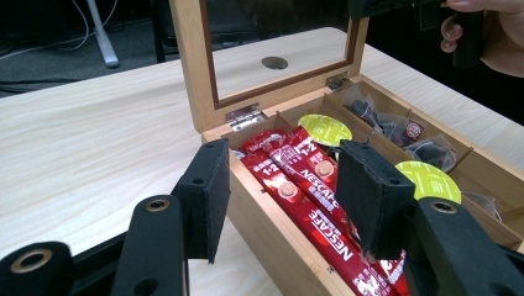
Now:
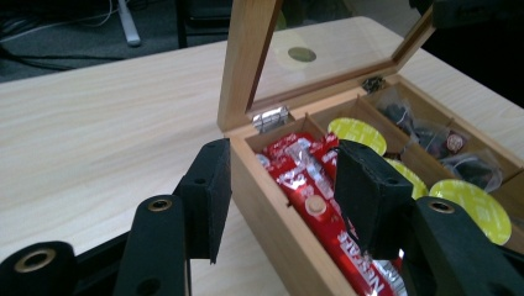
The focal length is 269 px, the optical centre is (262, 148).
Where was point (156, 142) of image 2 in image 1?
[137, 149]
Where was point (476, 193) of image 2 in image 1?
[431, 170]
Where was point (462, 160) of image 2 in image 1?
[421, 145]
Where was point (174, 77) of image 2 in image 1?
[153, 89]
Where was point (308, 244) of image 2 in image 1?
[282, 223]
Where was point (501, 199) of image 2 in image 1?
[457, 178]
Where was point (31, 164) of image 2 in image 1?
[12, 177]
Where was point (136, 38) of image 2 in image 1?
[114, 60]
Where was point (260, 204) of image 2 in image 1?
[238, 194]
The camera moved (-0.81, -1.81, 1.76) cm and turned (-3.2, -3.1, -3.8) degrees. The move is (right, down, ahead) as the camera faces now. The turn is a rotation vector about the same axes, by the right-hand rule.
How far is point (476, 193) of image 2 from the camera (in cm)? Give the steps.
In image 1: (431, 170)
Lens distortion: small
Corrected for the turn = (431, 170) rotated by (3.2, 3.1, 3.8) degrees = (450, 167)
Shift in x = 450 - 476 = -26 px
Pixels from centre = 450 - 262 = 188 px
Depth = (focal length * move right - pixels from centre * move ahead) / shift = (269 * (-0.81) - 188 * 1.76) / (-26) = (-217.89 - 330.88) / (-26) = -548.77 / (-26) = 21.1 cm
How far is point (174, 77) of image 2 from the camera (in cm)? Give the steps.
In image 1: (153, 89)
Lens distortion: small
Corrected for the turn = (153, 89) rotated by (3.2, 3.1, 3.8) degrees = (173, 68)
Shift in y = 68 - 77 = -9 px, too small to triangulate
Depth by eye: about 38.6 cm
